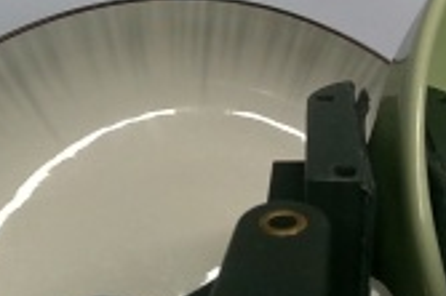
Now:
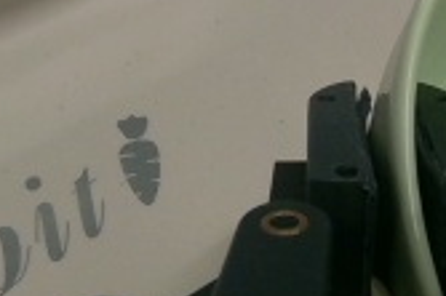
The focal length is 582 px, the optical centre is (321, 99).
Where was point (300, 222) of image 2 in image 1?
on the gripper
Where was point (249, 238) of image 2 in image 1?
on the gripper
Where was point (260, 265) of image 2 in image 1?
on the gripper
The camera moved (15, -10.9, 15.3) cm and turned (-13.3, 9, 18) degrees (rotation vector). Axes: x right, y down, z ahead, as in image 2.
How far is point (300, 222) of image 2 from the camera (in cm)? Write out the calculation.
In image 1: it moves with the camera, so can't triangulate
Estimated depth ≈ 7.1 cm
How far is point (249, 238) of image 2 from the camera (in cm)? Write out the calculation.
In image 1: it moves with the camera, so can't triangulate
Estimated depth ≈ 6.9 cm
